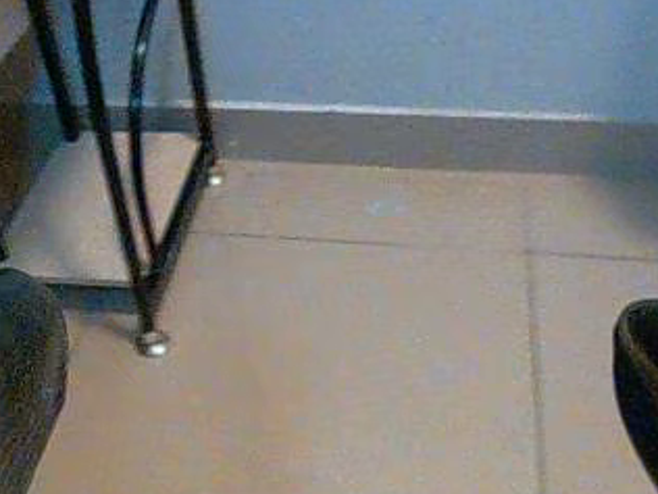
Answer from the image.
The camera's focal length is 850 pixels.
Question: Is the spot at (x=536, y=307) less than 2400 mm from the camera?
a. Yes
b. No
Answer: a

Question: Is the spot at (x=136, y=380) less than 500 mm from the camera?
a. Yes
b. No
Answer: b

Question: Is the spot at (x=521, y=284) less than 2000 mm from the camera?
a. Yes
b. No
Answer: a

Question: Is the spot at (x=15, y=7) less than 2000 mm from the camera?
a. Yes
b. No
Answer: a

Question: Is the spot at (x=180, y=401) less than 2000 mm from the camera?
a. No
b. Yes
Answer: b

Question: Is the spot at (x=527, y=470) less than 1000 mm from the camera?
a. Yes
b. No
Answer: a

